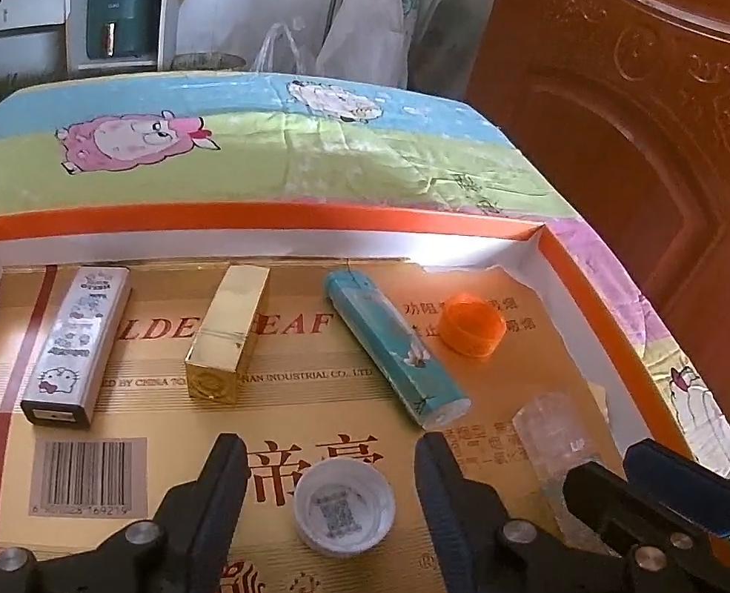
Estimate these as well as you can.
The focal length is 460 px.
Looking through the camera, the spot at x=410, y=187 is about 31 cm away.
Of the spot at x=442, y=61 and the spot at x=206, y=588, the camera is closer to the spot at x=206, y=588.
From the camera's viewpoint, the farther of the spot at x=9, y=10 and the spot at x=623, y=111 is the spot at x=9, y=10.
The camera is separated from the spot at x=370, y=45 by 118 cm.
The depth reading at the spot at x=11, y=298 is 16 cm.
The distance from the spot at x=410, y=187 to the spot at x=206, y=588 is 28 cm.
